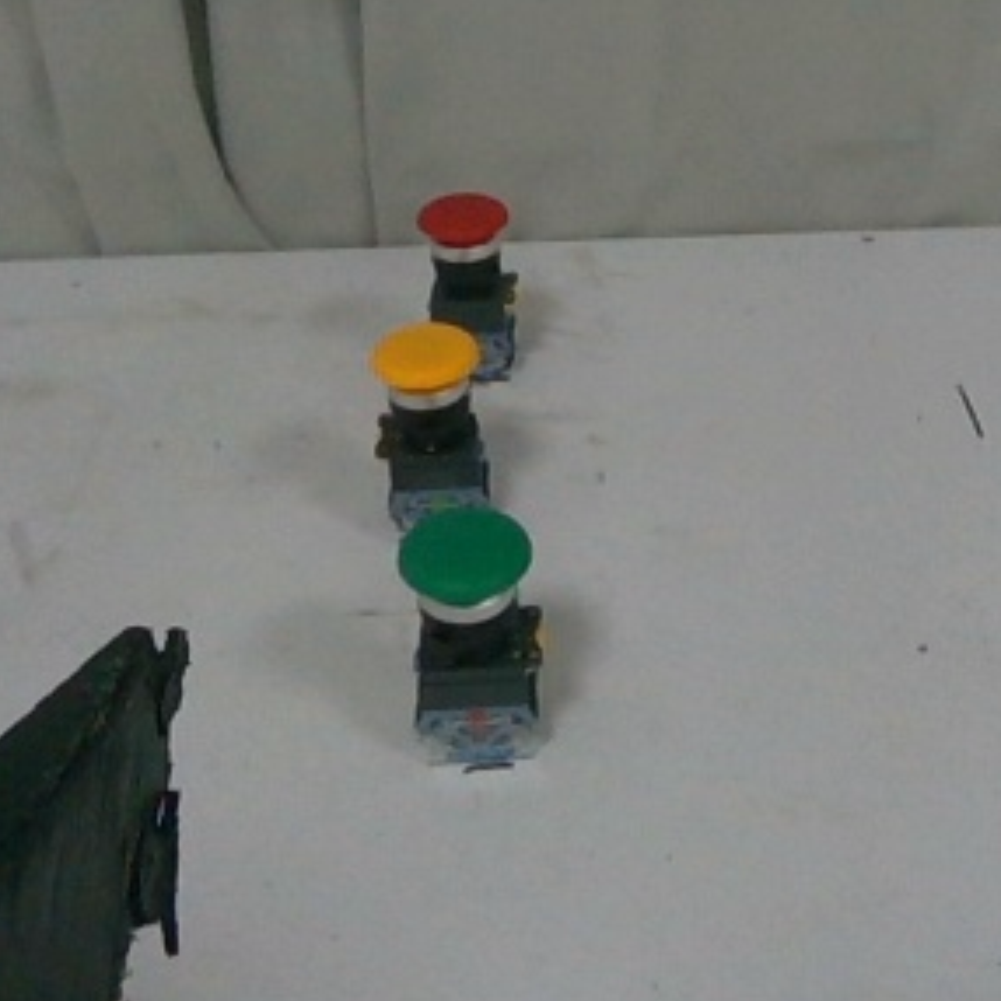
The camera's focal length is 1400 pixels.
Scanning this photo from bottom to top, which do you reach first, the green button seen at (467, 558) or the red-capped button seen at (456, 218)? The green button
A shout from the camera bounces off each object. Which of the red-capped button seen at (456, 218) or the green button seen at (467, 558) sends its echo back quicker? The green button
With a depth crop keeping only points closer than some threshold, which of the green button seen at (467, 558) or the red-capped button seen at (456, 218) could be kept while the other is removed? The green button
